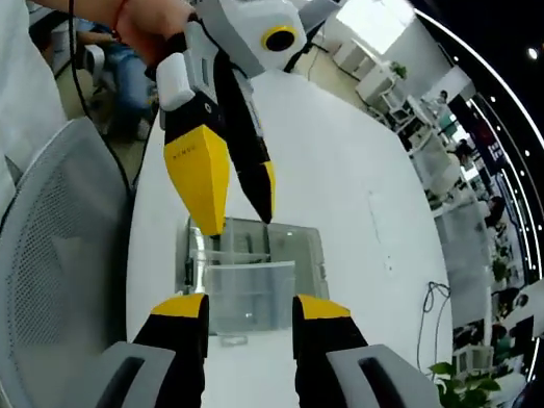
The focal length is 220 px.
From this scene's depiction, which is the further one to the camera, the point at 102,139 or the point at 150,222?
the point at 150,222

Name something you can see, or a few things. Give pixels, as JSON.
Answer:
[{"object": "divider", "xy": [251, 294]}]

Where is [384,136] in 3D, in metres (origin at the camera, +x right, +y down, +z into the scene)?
(0.553, -0.319, 0.940)

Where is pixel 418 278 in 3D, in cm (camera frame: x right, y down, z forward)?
(49.3, 24.7, 58.6)

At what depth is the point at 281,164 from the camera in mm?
468

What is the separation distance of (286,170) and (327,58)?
4669mm

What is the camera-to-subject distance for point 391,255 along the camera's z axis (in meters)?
0.544

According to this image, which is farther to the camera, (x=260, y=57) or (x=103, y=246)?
(x=103, y=246)

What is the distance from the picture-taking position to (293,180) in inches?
18.36

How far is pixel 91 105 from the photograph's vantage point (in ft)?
3.067

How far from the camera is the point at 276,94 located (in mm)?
603

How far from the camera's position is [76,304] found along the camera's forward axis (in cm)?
14.6

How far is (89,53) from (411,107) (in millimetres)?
3807

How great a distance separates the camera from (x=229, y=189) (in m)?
0.375

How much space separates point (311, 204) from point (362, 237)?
167 mm

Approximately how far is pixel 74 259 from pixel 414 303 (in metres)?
0.786

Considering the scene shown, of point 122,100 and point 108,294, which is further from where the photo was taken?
point 122,100

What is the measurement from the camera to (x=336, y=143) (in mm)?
639
